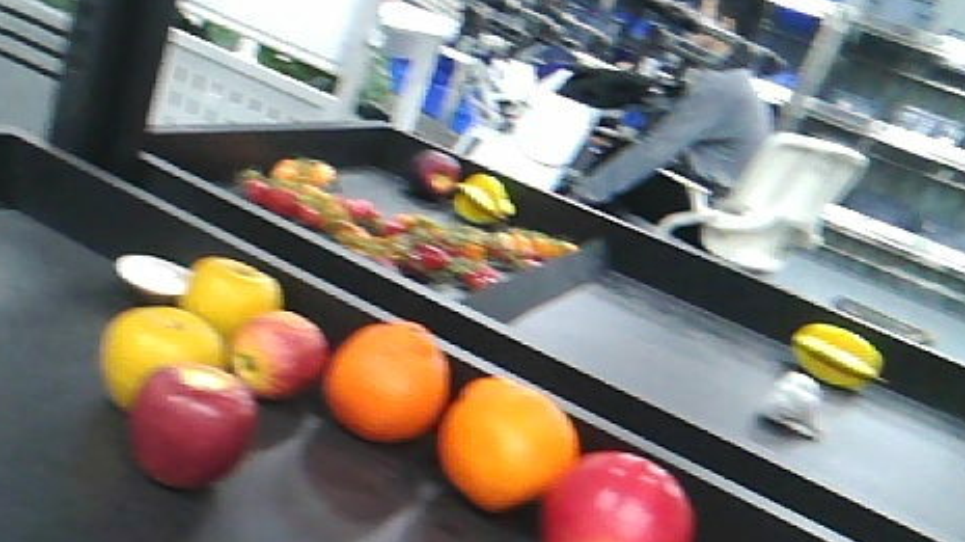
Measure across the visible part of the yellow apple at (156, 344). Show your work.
Physical size ~ 8.0 cm
Edge pixels: (101, 370), (205, 322)
Apparent size = sqrt((205 - 101)**2 + (370 - 322)**2) = 115 px
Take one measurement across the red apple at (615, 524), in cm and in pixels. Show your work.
Physical size ~ 9.8 cm
Edge pixels: (542, 524), (694, 524)
Apparent size = 694 - 542 = 152 px
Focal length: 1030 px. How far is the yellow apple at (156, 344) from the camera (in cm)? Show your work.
Distance = focal length * physical size / apparent size = 1030 * 8.0 / 115 = 71.7 cm
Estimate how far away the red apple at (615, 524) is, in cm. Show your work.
Distance = focal length * physical size / apparent size = 1030 * 9.8 / 152 = 66.4 cm
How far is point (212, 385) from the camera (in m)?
0.65
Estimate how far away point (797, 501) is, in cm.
84.0
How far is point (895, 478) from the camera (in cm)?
112.4
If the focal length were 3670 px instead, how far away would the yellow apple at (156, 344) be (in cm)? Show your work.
Distance = focal length * physical size / apparent size = 3670 * 8.0 / 115 = 255.3 cm
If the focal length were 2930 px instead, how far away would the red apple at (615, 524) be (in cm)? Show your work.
Distance = focal length * physical size / apparent size = 2930 * 9.8 / 152 = 188.9 cm
